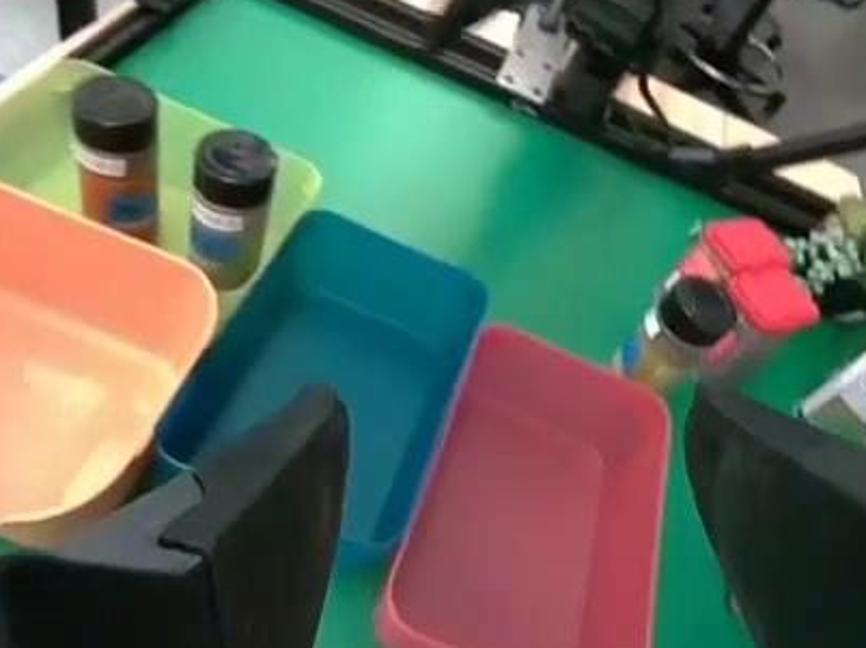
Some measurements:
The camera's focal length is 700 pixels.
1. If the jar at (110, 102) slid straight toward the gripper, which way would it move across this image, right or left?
right
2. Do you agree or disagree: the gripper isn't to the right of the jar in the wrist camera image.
disagree
